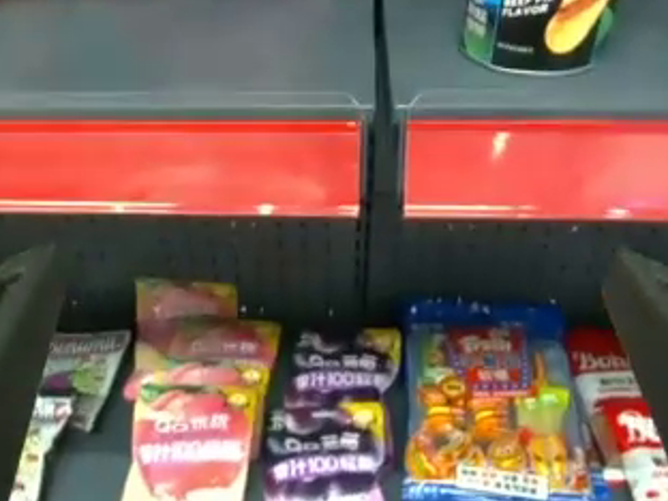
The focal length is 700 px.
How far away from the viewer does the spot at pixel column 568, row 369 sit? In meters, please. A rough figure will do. 0.69
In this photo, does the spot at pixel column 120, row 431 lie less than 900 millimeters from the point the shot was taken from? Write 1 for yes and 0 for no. 1
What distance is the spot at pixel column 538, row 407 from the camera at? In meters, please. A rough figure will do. 0.64
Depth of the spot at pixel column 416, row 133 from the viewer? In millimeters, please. 290
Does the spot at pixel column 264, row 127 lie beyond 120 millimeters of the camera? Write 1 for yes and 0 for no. 1
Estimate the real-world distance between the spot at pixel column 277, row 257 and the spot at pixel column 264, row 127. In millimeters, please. 432
